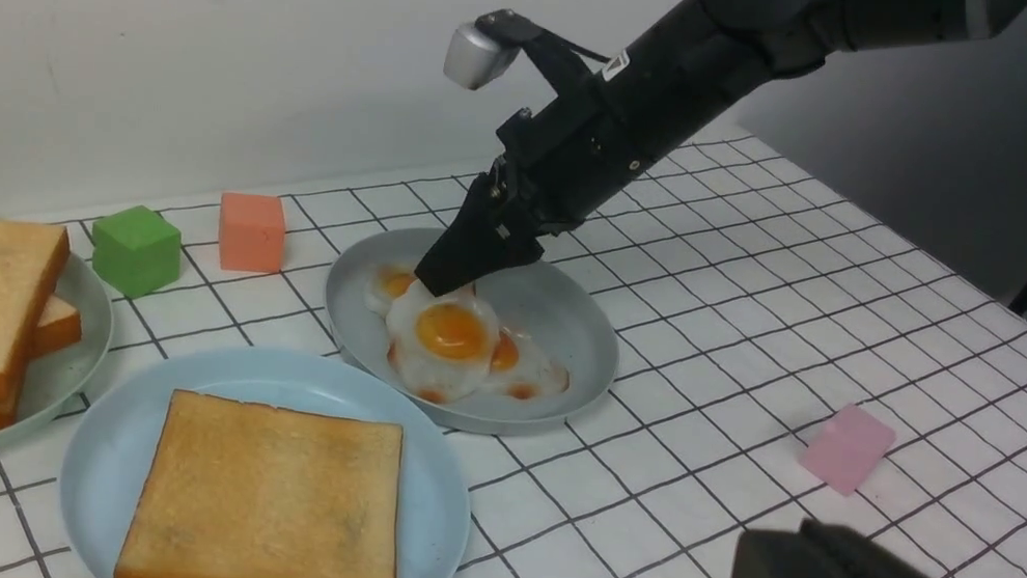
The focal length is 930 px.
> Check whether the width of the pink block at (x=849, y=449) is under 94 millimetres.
Yep
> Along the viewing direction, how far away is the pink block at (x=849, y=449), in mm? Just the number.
555
